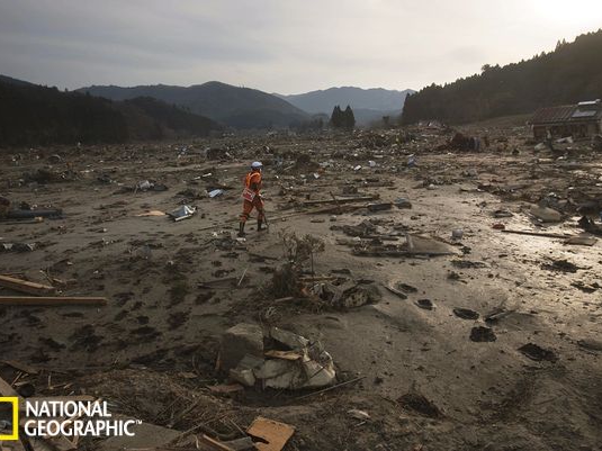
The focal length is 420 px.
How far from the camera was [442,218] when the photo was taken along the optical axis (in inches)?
320

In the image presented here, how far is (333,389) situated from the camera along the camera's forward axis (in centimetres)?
317

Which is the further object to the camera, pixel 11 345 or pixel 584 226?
pixel 584 226

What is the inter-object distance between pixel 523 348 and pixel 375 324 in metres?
1.34

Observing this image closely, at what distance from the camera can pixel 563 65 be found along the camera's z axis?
49064 mm

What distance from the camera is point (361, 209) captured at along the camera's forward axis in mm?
9064

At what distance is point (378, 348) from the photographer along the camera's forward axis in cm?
373

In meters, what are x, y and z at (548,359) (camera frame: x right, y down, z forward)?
(2.08, 1.13, 3.44)

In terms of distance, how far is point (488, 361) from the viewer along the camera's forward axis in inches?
137

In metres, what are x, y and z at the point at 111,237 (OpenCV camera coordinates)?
(-3.35, 0.22, 7.51)

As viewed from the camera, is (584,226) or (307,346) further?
(584,226)

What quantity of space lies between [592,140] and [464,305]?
1899 cm

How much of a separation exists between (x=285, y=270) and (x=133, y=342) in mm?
1683

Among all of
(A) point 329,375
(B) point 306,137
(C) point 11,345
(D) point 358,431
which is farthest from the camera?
(B) point 306,137

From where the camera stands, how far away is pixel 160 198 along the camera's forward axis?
37.9 ft

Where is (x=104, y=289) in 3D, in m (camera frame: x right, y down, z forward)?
(-2.44, 0.80, 5.26)

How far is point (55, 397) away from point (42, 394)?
1.11ft

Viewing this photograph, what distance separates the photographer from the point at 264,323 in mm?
4173

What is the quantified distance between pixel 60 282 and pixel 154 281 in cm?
121

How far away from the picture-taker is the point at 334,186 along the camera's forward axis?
12.3m

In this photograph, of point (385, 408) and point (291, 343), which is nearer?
point (385, 408)

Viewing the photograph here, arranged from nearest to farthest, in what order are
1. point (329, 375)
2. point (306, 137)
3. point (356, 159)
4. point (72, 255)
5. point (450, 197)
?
point (329, 375) → point (72, 255) → point (450, 197) → point (356, 159) → point (306, 137)

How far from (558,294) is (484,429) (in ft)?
8.68
